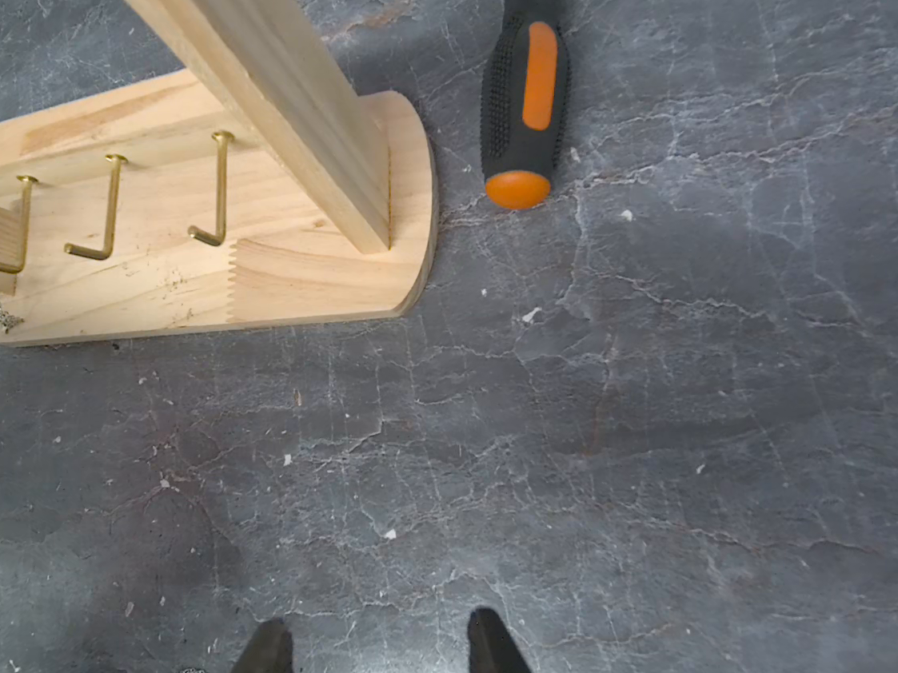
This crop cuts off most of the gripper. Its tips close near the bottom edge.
What's the z-distance of the wooden stand at column 326, row 248 from the camera (centimetres)?
22.6
sideways + vertical offset from gripper axis to the wooden stand at column 326, row 248
I need it in centimetres.
left 2.2, then up 2.5
Ignoring left-right and up-down, how far ahead of the fingers along the approach axis is the metal rod at column 225, row 139 (centimetres)?
10.8
Left or right of the claw is the metal rod at column 225, row 139?
left
